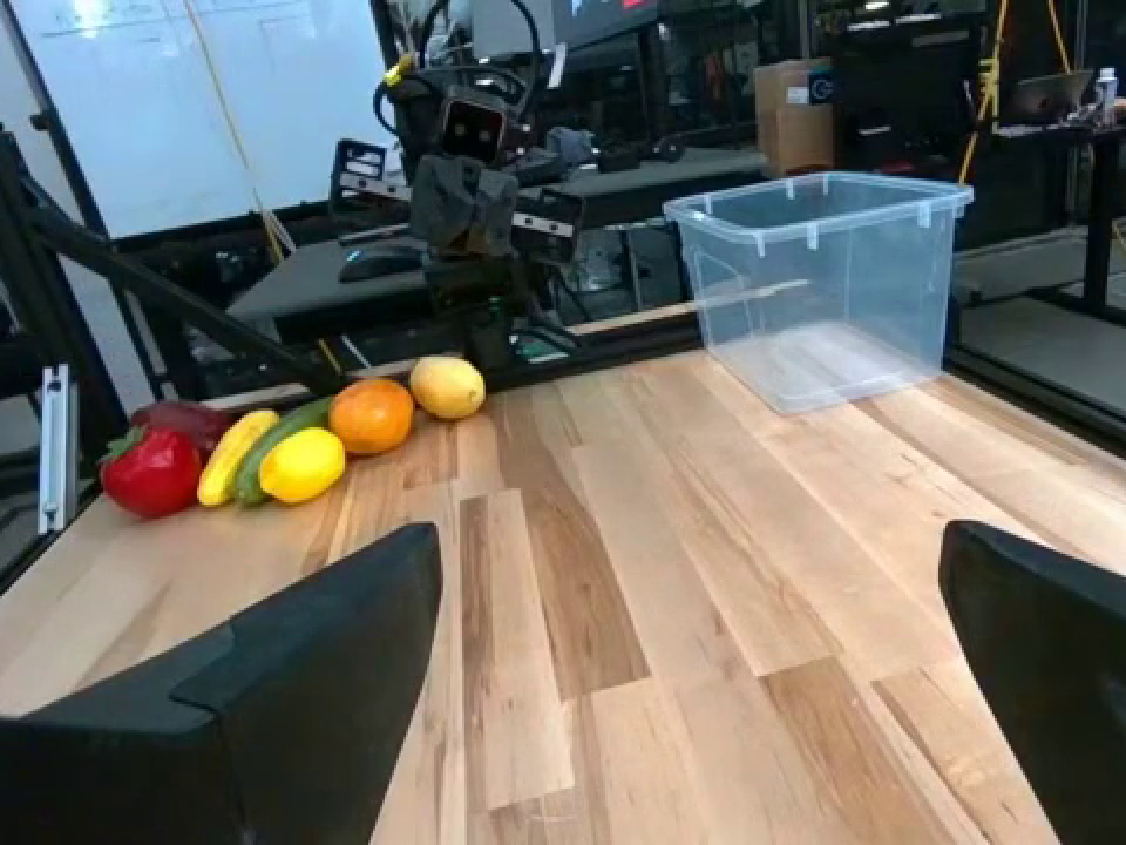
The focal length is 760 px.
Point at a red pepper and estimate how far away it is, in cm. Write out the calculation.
Location: (153, 465)
Edge pixels: (152, 428), (152, 517)
Size in the image = 517 - 428 = 89 px
Actual size ≈ 7.0 cm
Depth = focal length · actual size / size in the image = 760 · 7.0 / 89 = 59.8 cm
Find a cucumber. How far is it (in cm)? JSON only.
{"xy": [308, 418], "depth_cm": 63.8}
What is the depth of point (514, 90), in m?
0.640
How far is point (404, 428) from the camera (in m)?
0.654
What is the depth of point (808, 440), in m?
0.558
